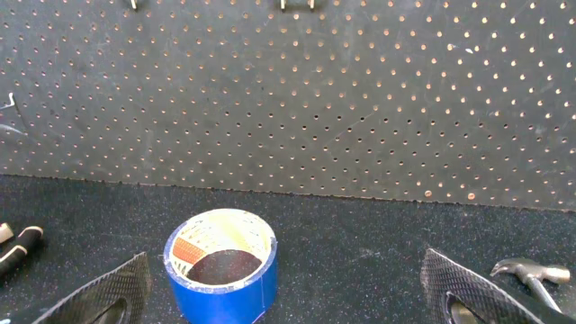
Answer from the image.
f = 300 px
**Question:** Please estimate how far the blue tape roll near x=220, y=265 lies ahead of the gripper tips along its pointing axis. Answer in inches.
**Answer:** 5.1 in.

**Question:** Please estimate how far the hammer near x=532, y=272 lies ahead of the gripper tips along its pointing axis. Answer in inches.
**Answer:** 4.7 in.

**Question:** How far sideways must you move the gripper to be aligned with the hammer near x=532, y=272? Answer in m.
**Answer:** Right by 0.221 m.

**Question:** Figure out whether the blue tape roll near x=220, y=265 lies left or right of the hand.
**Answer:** Left.

